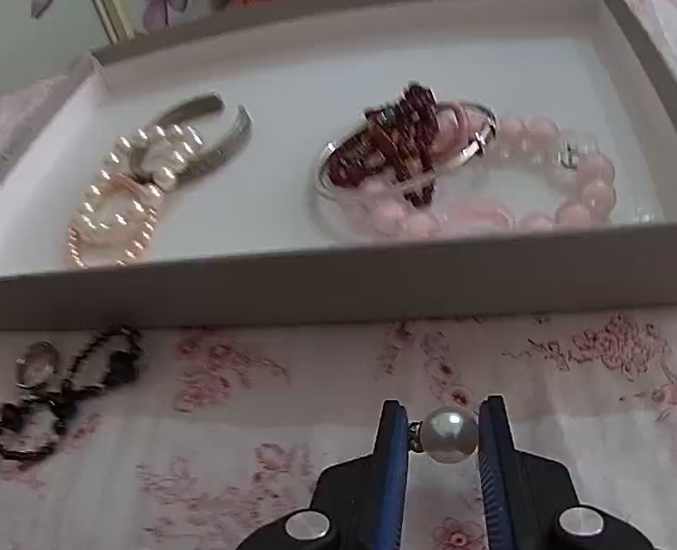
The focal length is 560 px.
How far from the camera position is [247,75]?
1.018 ft

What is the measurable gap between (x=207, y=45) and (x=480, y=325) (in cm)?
26.2

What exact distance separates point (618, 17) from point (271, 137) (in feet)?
0.575

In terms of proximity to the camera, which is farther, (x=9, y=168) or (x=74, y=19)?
(x=74, y=19)

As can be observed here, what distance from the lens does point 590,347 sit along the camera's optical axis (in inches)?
5.61

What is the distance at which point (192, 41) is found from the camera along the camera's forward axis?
32.7 cm

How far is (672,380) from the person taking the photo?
0.127 meters

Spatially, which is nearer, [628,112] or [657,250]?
[657,250]

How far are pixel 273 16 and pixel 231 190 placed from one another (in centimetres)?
13.9

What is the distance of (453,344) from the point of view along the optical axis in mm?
156

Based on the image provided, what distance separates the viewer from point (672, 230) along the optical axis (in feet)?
0.391

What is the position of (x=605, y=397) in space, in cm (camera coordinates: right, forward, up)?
(6.9, 13.2, -3.2)

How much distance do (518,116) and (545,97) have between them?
0.064 ft

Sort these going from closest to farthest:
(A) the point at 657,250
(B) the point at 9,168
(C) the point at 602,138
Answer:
(A) the point at 657,250 < (C) the point at 602,138 < (B) the point at 9,168

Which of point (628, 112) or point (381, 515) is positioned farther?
point (628, 112)

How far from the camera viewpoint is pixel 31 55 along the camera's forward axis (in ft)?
3.863

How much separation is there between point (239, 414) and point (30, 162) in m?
0.232

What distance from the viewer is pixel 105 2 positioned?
4.624 feet

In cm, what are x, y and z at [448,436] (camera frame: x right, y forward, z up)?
(2.3, 11.6, -3.5)

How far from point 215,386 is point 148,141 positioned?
14.9 cm

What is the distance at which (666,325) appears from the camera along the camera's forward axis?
13.9 cm

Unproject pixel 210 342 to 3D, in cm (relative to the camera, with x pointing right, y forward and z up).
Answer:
(-4.3, 18.2, -2.2)

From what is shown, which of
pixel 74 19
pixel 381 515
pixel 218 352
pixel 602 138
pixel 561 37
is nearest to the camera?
pixel 381 515
